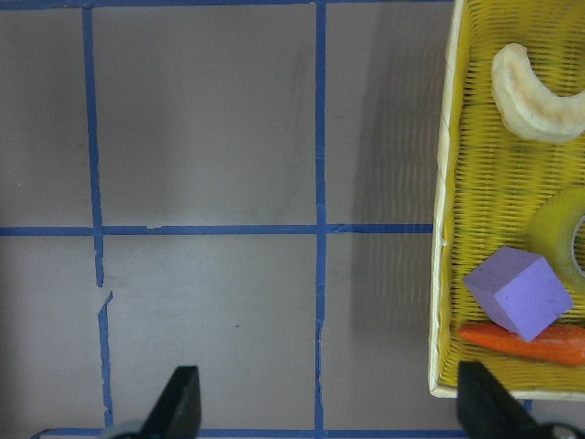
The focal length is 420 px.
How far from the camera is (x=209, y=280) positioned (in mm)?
468

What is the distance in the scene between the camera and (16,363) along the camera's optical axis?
48.8cm

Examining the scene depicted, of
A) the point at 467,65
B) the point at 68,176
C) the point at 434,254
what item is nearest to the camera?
the point at 434,254

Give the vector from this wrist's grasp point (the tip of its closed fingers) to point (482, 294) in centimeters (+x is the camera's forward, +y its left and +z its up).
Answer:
(25.1, -17.0, -1.3)

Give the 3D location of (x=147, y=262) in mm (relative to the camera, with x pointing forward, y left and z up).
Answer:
(467, 161, -45)

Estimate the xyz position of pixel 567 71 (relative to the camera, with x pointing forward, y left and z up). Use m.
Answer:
(0.425, -0.276, 0.150)

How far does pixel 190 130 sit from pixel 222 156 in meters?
0.043

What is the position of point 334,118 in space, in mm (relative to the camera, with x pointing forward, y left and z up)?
(442, -42, 107)

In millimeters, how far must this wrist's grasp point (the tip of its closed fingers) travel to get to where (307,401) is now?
357

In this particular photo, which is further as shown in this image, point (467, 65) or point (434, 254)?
point (467, 65)

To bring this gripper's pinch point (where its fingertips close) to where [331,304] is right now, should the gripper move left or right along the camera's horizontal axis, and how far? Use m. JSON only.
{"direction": "right", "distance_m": 0.029}

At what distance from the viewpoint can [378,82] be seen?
43.7 centimetres

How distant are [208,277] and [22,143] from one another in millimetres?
246

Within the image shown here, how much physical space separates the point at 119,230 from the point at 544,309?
435 millimetres

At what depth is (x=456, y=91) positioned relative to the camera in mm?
390

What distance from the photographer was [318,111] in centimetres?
44.2

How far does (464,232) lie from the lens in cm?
44.6

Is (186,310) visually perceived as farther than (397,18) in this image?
Yes

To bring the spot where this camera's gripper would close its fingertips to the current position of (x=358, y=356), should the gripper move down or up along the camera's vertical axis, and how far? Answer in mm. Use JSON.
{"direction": "down", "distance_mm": 94}

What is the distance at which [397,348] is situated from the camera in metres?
0.474

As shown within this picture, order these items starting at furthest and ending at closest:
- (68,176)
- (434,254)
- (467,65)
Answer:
(68,176)
(467,65)
(434,254)

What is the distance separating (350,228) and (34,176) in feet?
1.136

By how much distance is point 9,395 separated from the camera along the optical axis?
1.620 ft

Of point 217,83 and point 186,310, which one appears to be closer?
point 217,83

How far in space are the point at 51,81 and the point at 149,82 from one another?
0.104m

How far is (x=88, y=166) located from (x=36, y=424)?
12.34 inches

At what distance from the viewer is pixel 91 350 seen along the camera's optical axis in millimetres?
483
